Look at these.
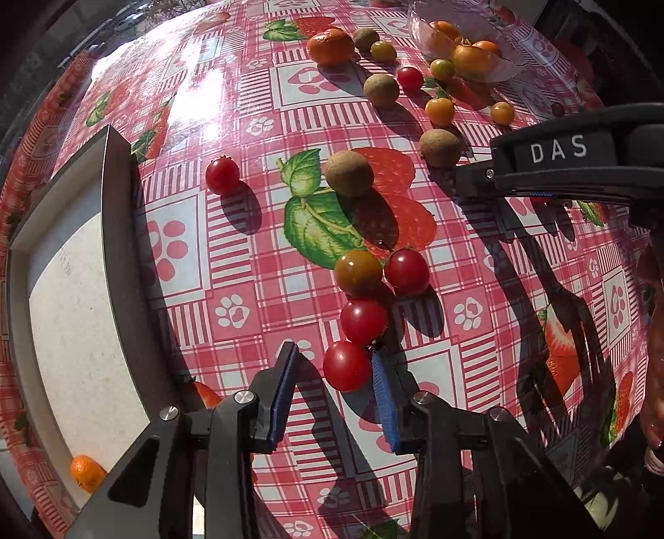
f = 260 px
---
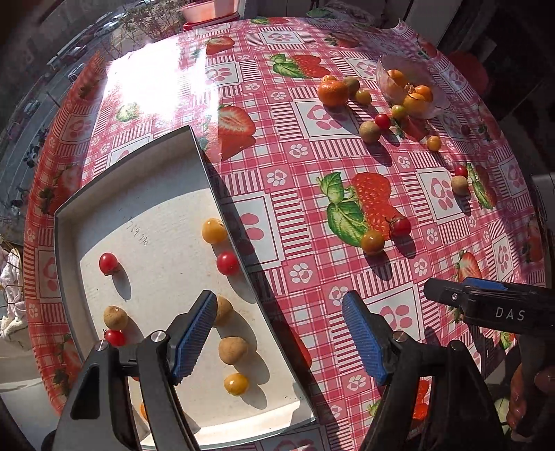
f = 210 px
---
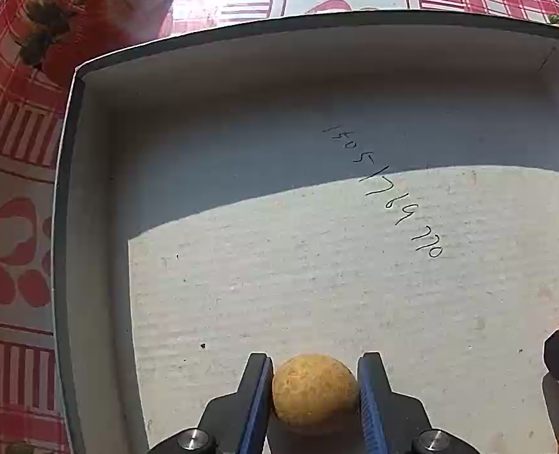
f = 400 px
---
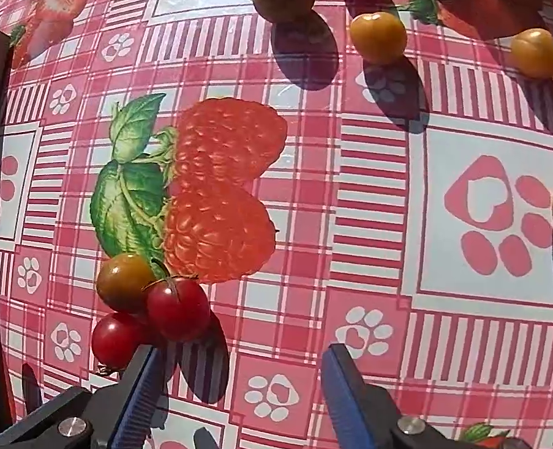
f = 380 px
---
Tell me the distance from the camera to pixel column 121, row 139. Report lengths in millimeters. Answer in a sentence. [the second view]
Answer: Pixel column 121, row 139 is at a depth of 213 millimeters.
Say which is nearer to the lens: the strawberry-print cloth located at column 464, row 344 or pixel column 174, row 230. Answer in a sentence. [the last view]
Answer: From the camera's viewpoint, the closer of the strawberry-print cloth located at column 464, row 344 and pixel column 174, row 230 is the strawberry-print cloth located at column 464, row 344.
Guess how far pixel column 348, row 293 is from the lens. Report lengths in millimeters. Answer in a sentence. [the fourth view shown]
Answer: The camera sees pixel column 348, row 293 at a depth of 128 millimeters.
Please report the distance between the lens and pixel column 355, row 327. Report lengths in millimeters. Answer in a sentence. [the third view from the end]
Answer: Pixel column 355, row 327 sits 92 millimeters from the camera.
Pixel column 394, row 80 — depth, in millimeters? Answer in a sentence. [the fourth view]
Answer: The estimated depth of pixel column 394, row 80 from the camera is 137 millimeters.
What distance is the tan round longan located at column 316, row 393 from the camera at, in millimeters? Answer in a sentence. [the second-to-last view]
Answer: The distance between the camera and the tan round longan located at column 316, row 393 comes out to 101 millimeters.
